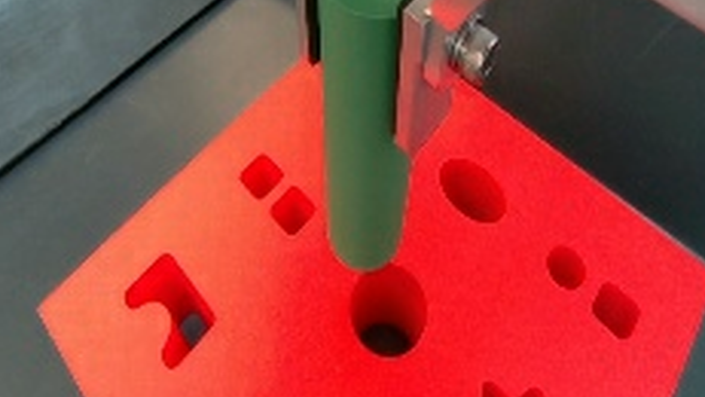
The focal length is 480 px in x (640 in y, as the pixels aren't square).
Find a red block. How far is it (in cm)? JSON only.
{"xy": [498, 392], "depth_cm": 20.3}
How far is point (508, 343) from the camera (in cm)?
21.1
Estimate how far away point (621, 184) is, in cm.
30.3
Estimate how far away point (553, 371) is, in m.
0.204
